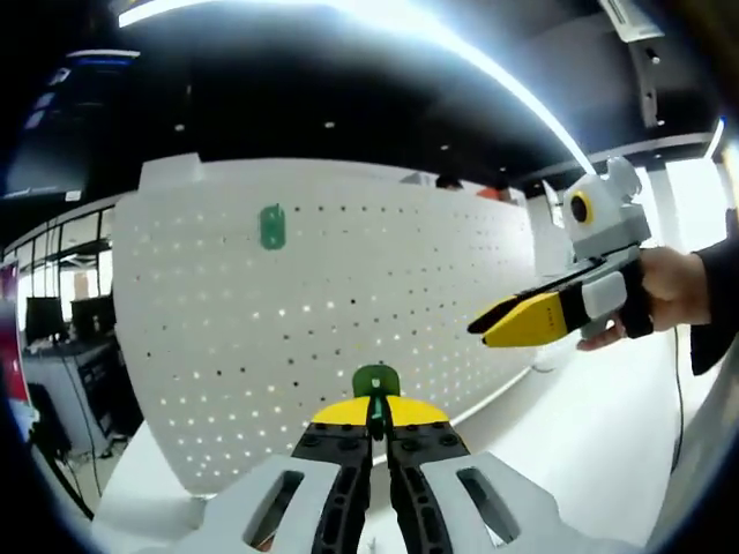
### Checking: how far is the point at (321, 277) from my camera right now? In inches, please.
About 9.8 in

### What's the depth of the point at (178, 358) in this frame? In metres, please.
About 0.175 m

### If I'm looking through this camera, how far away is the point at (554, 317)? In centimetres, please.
About 11.5 cm

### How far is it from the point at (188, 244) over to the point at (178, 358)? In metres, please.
About 0.112 m

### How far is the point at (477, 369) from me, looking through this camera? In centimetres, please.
About 36.6 cm

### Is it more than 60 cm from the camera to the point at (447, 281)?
No

